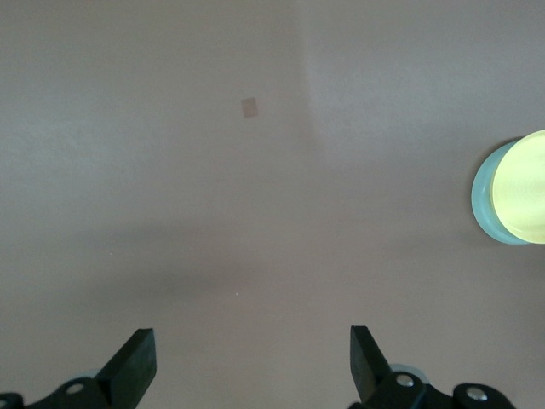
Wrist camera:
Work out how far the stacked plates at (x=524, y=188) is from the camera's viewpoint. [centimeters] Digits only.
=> 54.5
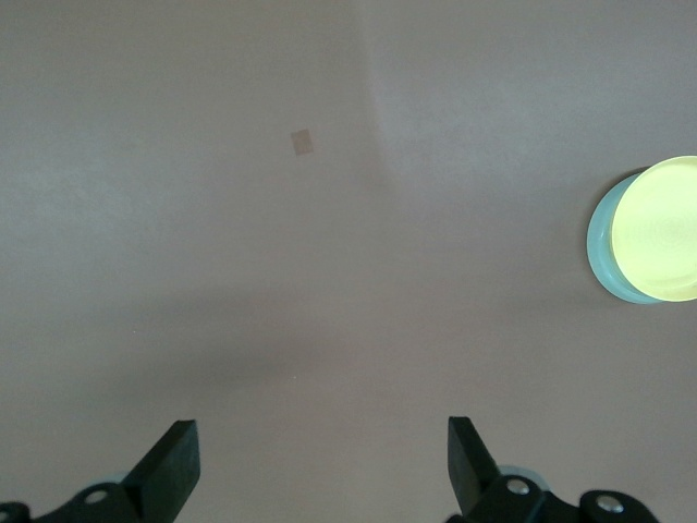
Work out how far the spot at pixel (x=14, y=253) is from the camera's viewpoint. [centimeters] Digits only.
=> 56.3
